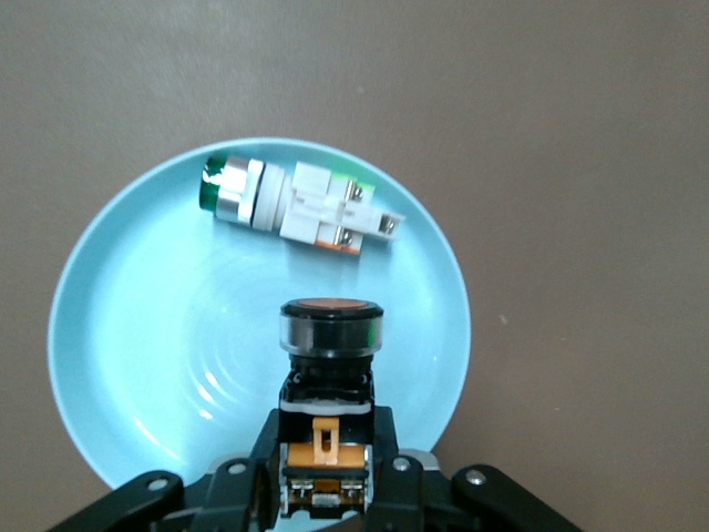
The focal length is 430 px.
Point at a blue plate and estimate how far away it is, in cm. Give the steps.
Pixel: (168, 365)
Opposite edges: (49, 334), (461, 276)
Span in the image = sqrt((461 - 49)^2 + (334 - 276)^2) = 416 px
Real span: about 18.1 cm
Depth = focal length * real span / span in the image = 430 * 18.1 / 416 = 18.7 cm
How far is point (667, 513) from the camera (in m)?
0.272
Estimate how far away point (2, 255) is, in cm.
18.4
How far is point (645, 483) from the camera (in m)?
0.266
